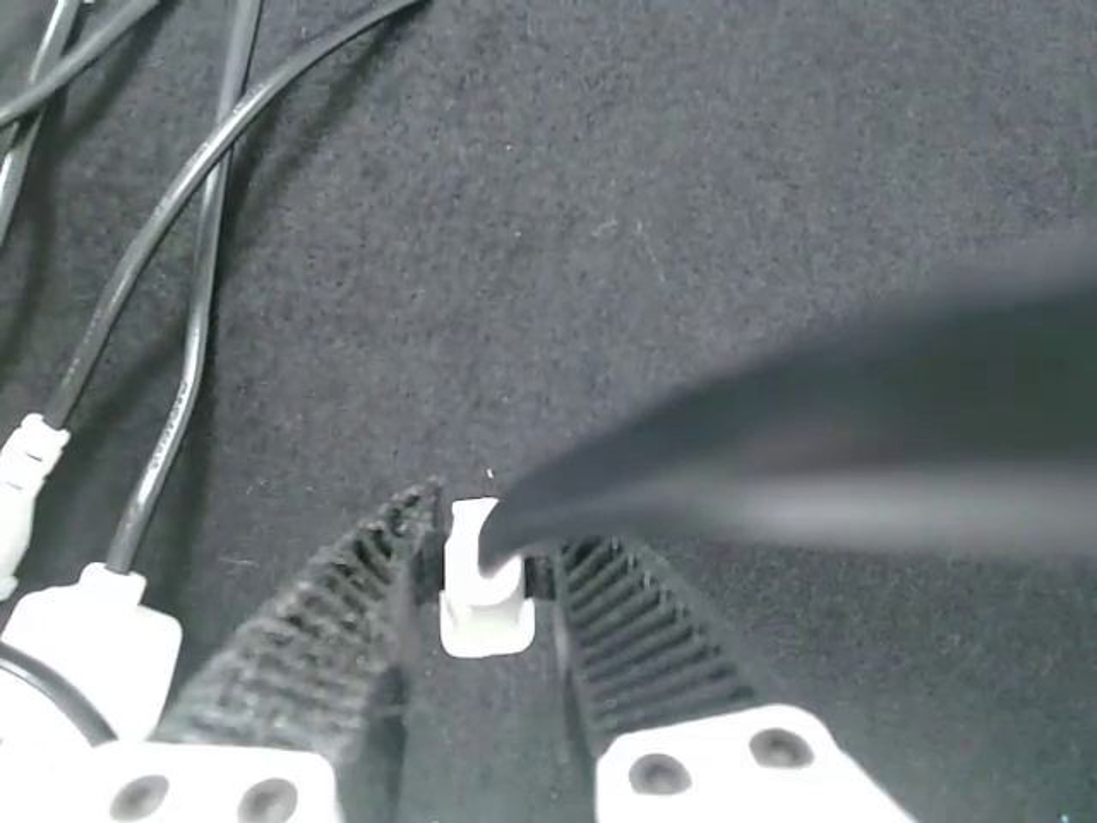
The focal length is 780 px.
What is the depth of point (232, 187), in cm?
17.4
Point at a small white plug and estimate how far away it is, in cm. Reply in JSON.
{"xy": [482, 600], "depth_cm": 11.9}
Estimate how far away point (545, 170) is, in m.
0.17
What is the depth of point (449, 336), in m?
0.17
